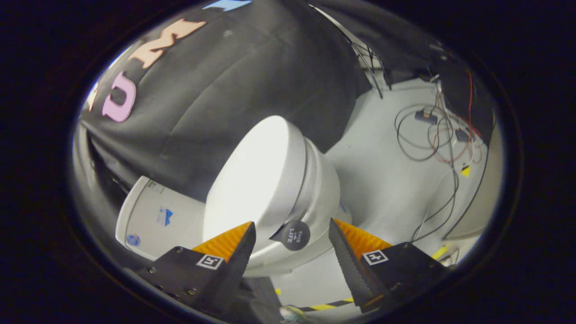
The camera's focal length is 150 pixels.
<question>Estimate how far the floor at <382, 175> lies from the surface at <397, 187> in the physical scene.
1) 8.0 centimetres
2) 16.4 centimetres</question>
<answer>1</answer>
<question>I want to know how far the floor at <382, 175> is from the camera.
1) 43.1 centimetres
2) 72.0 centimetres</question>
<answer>1</answer>
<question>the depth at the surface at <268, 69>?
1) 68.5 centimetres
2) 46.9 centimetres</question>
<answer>2</answer>
